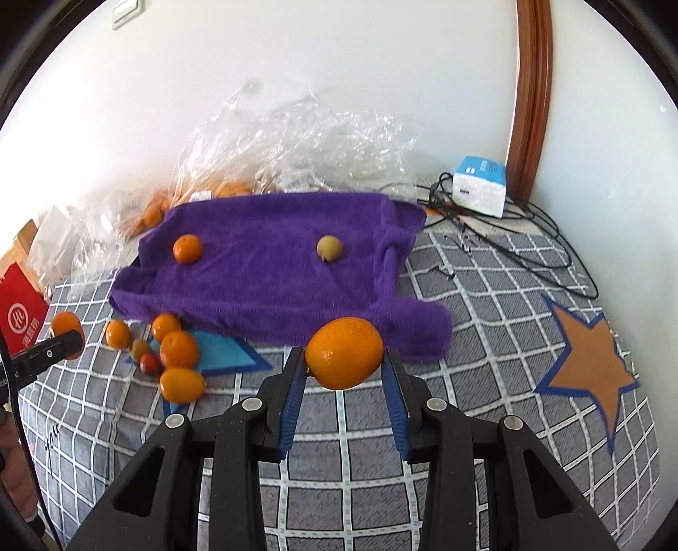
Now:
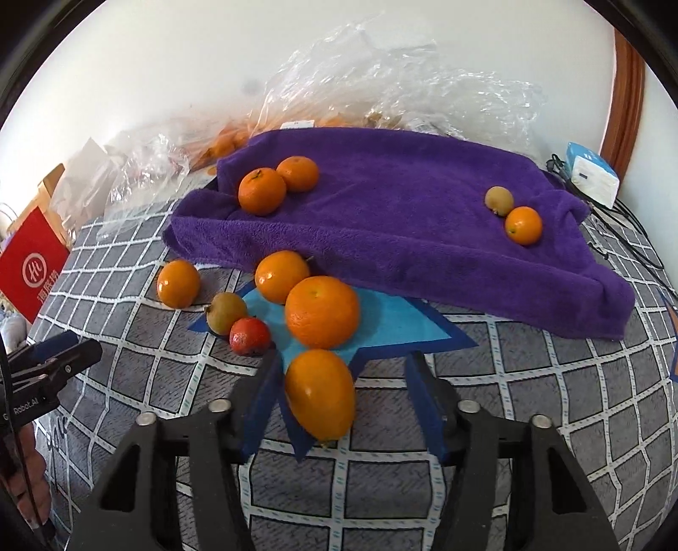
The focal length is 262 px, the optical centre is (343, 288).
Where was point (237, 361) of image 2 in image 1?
[146, 379]
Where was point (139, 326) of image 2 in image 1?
[98, 362]
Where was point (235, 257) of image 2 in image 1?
[147, 316]
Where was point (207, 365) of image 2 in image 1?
[131, 382]
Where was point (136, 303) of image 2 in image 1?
[96, 347]
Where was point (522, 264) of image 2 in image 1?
[292, 311]
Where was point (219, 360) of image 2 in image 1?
[138, 379]
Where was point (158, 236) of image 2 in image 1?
[107, 299]
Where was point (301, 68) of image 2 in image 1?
[203, 141]
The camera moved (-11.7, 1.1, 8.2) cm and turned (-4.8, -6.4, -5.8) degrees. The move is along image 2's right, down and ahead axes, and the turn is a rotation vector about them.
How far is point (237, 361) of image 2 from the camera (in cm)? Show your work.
In image 1: (146, 379)
Lens distortion: too large to triangulate
Depth ≈ 13.6 cm
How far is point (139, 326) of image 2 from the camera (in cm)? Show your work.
In image 1: (98, 362)
Lens distortion: too large to triangulate
Depth ≈ 14.9 cm
